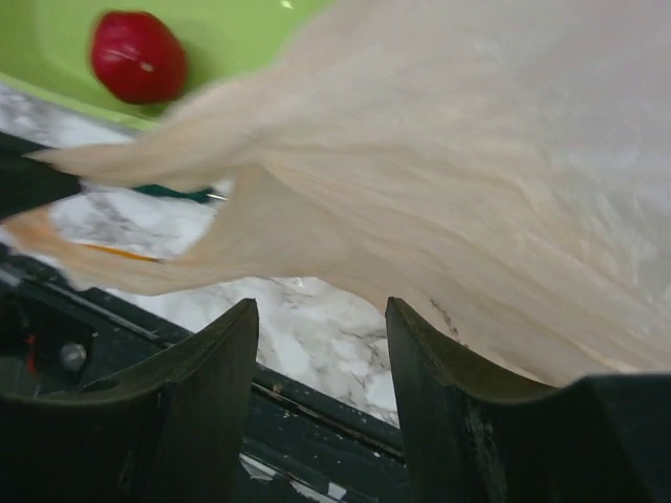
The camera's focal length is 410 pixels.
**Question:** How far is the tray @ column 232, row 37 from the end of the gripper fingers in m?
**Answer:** 0.313 m.

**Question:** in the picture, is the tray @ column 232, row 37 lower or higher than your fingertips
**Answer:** Higher.

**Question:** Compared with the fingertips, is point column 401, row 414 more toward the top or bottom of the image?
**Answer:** Bottom.

